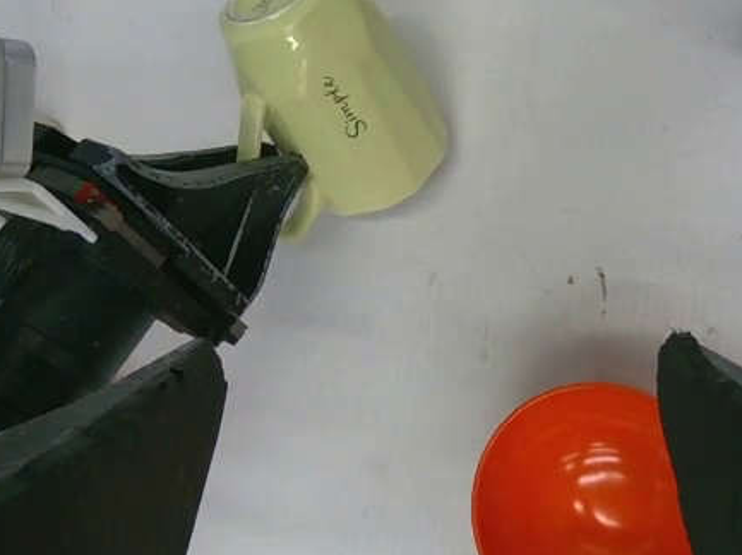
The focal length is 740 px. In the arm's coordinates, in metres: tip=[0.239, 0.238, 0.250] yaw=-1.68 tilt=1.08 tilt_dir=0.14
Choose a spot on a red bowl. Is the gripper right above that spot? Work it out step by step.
Red bowl: pixel (581, 545)
Going straight down, the gripper lands at: (640, 365)
Error right in the picture: about -0.025 m
Error up in the picture: about -0.082 m
Picture right, in the arm's axes = (cos(yaw), sin(yaw)) = (cos(-1.68), sin(-1.68)) = (-0.109, -0.994)
Picture up, in the arm's axes = (-sin(yaw), cos(yaw)) = (0.994, -0.109)
Move = error right * picture right + error up * picture up = -0.025 * (-0.109, -0.994) + (-0.082) * (0.994, -0.109) = (-0.079, 0.034) m
Target = tip + move = (0.239, 0.238) + (-0.079, 0.034) = (0.160, 0.272) m
Length of the move = sqrt((-0.079)^2 + 0.034^2) = 0.086 m
Lined up (within 0.02 m)? 0.086 >= 0.02, so no
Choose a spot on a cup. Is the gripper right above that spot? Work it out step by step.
Cup: pixel (340, 105)
Going straight down, the gripper lands at: (640, 365)
Error right in the picture: about -0.113 m
Error up in the picture: about 0.116 m
Picture right, in the arm's axes = (cos(yaw), sin(yaw)) = (cos(-1.68), sin(-1.68)) = (-0.109, -0.994)
Picture up, in the arm's axes = (-sin(yaw), cos(yaw)) = (0.994, -0.109)
Move = error right * picture right + error up * picture up = -0.113 * (-0.109, -0.994) + 0.116 * (0.994, -0.109) = (0.128, 0.100) m
Target = tip + move = (0.239, 0.238) + (0.128, 0.100) = (0.367, 0.338) m
Length of the move = sqrt(0.128^2 + 0.100^2) = 0.162 m
Lined up (within 0.02 m)? 0.162 >= 0.02, so no
